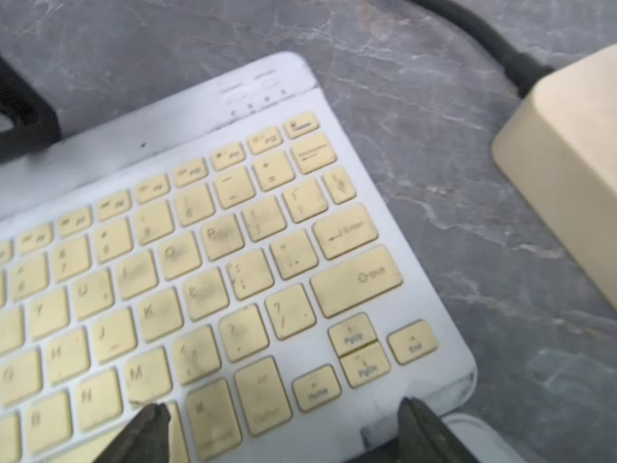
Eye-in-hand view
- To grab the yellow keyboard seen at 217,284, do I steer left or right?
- Confirmed: left.
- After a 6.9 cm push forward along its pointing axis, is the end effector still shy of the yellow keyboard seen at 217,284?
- Nope
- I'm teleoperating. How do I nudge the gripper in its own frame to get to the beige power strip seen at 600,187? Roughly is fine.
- It needs 9 cm to the right, 5 cm up and 3 cm forward.
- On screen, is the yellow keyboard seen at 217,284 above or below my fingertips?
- The yellow keyboard seen at 217,284 appears above the fingertips in the frame.
